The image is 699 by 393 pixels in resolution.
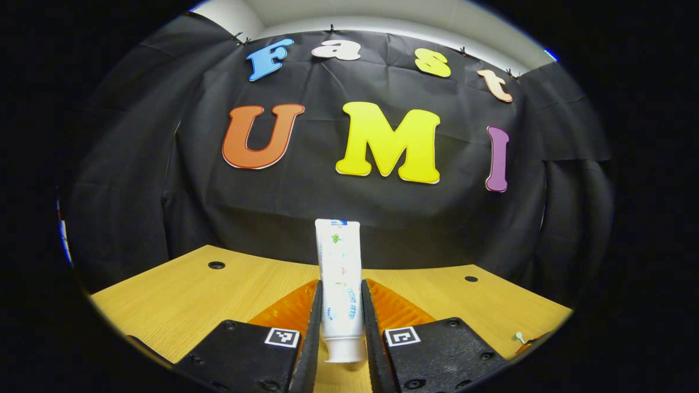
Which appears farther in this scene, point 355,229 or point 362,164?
point 362,164

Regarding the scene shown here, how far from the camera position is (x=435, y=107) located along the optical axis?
0.579 metres

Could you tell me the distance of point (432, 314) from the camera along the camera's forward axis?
31.6 cm

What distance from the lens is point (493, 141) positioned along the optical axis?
54.0 centimetres

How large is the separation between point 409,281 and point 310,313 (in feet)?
1.671

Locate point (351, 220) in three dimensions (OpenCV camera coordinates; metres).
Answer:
(0.006, 0.080, 0.550)

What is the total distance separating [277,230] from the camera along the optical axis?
21.27 inches

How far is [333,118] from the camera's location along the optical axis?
570mm

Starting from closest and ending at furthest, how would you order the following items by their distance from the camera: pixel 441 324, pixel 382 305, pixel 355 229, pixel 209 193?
1. pixel 441 324
2. pixel 382 305
3. pixel 355 229
4. pixel 209 193

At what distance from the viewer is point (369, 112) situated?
0.570 metres

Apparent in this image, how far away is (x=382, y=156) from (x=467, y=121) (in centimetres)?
41.1

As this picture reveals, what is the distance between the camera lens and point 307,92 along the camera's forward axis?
1.901 ft

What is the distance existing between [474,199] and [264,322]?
70.0 cm

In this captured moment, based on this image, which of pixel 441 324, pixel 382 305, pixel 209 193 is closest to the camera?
pixel 441 324

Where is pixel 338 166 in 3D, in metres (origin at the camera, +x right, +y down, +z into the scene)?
(-0.034, -0.103, 0.552)

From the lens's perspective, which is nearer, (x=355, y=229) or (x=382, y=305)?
(x=382, y=305)

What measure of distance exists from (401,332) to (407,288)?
0.470 meters

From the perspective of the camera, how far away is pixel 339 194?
1.806 ft

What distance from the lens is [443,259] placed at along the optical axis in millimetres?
589

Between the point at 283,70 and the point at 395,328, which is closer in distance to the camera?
the point at 395,328

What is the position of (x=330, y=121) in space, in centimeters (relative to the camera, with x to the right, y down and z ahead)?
(-6.0, -28.2, 57.0)

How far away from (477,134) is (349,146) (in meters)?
0.502

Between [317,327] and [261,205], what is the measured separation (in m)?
0.527
